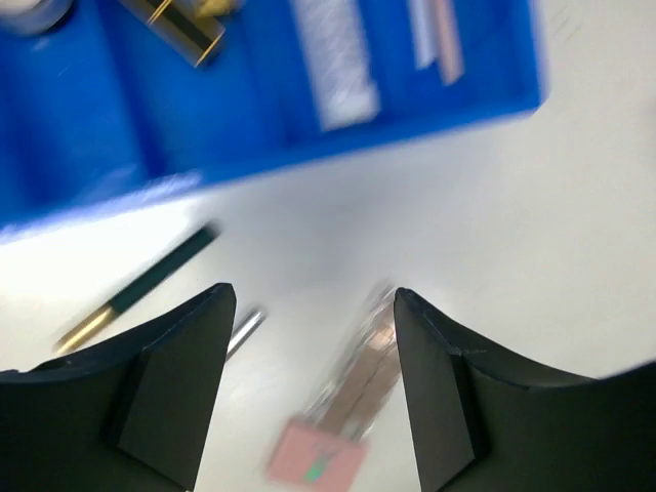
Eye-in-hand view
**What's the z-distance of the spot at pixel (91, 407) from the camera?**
63 millimetres.

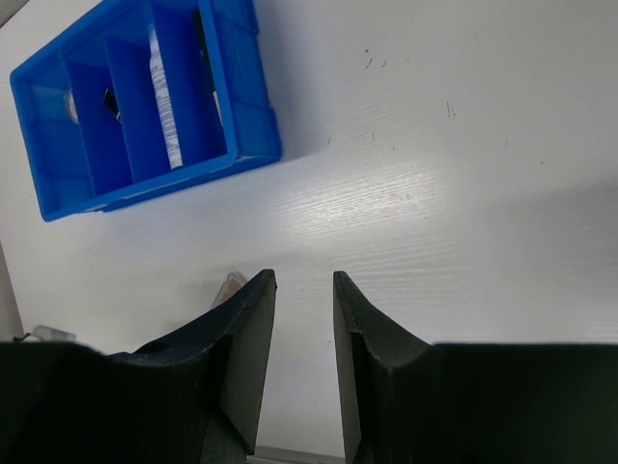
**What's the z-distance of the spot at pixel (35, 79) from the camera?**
486 millimetres.

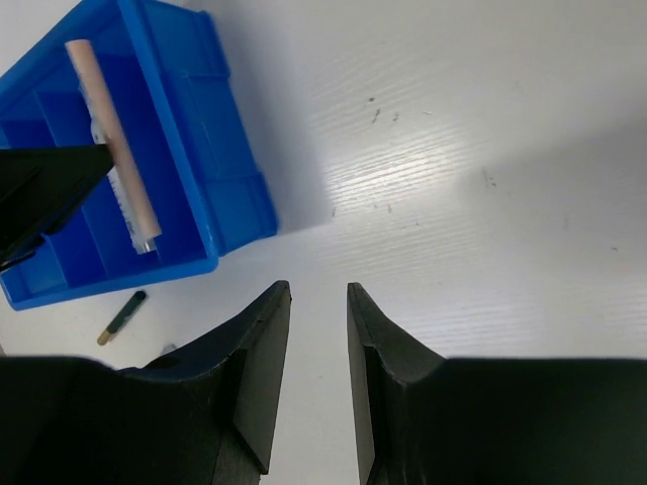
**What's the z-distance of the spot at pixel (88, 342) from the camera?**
554 millimetres.

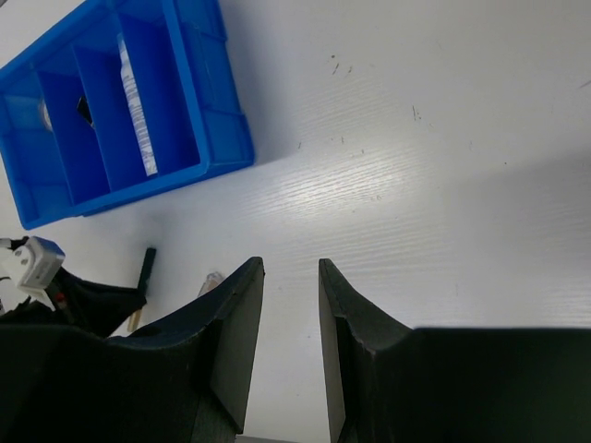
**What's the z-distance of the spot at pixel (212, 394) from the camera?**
70 millimetres.

